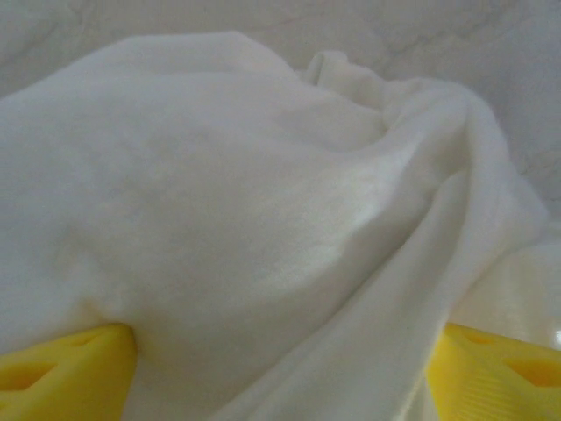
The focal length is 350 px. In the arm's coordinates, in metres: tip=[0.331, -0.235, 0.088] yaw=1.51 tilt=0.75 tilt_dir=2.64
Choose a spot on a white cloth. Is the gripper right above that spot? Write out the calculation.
White cloth: pixel (287, 232)
Where the gripper would land: (278, 341)
Offset right in the image ≈ -0.003 m
Offset up in the image ≈ 0.028 m
Image right, in the arm's axes = (cos(yaw), sin(yaw)) = (cos(1.51), sin(1.51)) = (0.061, 0.998)
Image up, in the arm's axes = (-sin(yaw), cos(yaw)) = (-0.998, 0.061)
Move = offset right * image right + offset up * image up = -0.003 * (0.061, 0.998) + 0.028 * (-0.998, 0.061) = (-0.028, -0.001) m
New position = tip + move = (0.331, -0.235) + (-0.028, -0.001) = (0.303, -0.236) m
Length of the move = sqrt((-0.028)^2 + (-0.001)^2) = 0.028 m
Lined up (within 0.02 m)? 0.028 >= 0.02, so no
